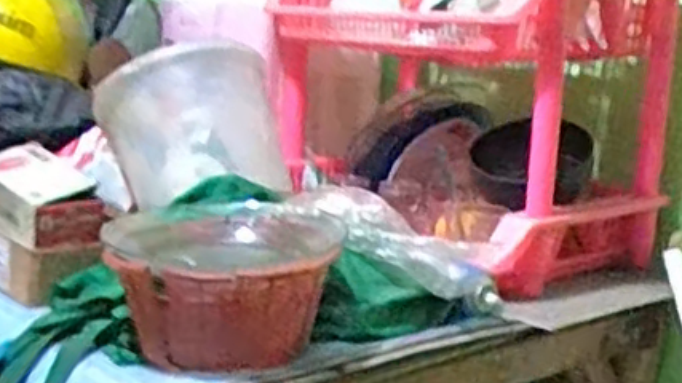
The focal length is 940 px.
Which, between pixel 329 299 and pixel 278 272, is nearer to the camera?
pixel 278 272

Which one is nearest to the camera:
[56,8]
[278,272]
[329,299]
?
[278,272]

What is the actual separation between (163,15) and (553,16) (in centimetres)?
64.5

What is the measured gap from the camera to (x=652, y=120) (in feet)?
3.710

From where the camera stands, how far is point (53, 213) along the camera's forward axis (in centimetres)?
91.0

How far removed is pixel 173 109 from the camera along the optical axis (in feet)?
3.538

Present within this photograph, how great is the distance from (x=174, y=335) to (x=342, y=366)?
0.141 m

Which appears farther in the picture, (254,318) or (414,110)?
(414,110)

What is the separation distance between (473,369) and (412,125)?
0.416 metres

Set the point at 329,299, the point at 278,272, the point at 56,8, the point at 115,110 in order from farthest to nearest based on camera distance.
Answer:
the point at 56,8 → the point at 115,110 → the point at 329,299 → the point at 278,272

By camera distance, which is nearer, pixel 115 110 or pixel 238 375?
pixel 238 375

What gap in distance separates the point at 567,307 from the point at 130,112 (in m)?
0.530

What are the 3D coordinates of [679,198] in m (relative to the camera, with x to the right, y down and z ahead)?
(0.413, 0.009, 1.131)

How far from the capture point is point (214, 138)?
1.083 meters

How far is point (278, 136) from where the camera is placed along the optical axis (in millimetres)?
1153

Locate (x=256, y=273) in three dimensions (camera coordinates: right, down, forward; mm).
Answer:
(-66, 65, 742)

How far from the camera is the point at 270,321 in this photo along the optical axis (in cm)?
76.7

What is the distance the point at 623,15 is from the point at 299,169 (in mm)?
442

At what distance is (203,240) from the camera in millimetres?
892

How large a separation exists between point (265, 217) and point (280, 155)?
0.259 meters

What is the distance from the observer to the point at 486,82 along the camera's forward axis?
4.179 ft

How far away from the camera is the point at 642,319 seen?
1147 mm

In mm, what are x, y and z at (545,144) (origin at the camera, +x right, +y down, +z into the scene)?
(214, -49, 974)
